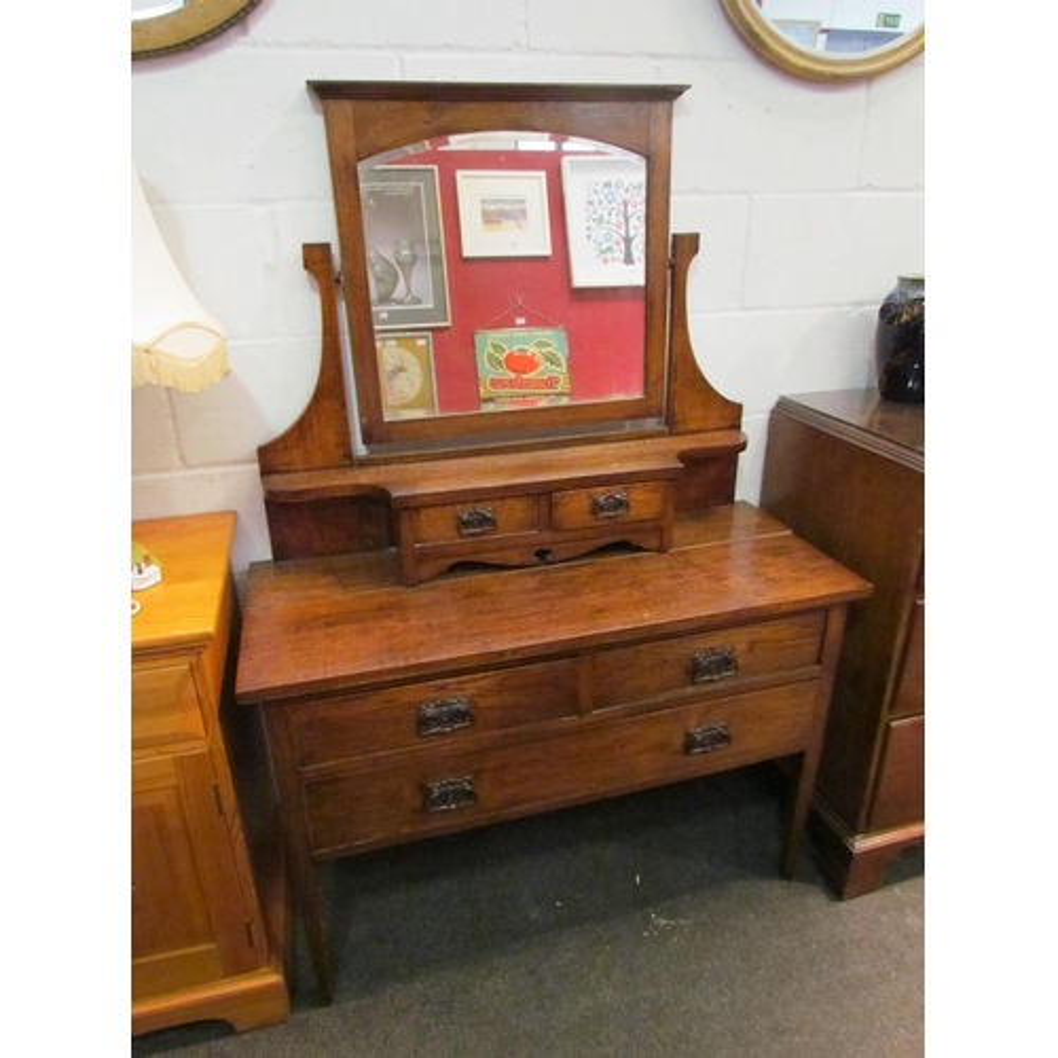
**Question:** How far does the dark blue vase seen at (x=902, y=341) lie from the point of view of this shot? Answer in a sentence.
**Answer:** The distance between the lens and the dark blue vase seen at (x=902, y=341) is 168.4 centimetres.

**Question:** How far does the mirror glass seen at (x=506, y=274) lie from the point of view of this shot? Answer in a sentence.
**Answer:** The distance between the lens and the mirror glass seen at (x=506, y=274) is 154.8 centimetres.

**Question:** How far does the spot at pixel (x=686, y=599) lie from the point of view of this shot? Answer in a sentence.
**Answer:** The distance between the lens and the spot at pixel (x=686, y=599) is 144.6 centimetres.

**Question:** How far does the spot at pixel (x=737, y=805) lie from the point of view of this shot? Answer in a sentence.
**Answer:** The distance between the lens and the spot at pixel (x=737, y=805) is 196.1 centimetres.

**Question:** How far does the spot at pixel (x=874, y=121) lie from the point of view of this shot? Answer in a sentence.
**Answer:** The distance between the lens and the spot at pixel (x=874, y=121) is 167.4 centimetres.

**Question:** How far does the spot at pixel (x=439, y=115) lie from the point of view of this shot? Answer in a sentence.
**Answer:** The distance between the lens and the spot at pixel (x=439, y=115) is 144.2 centimetres.

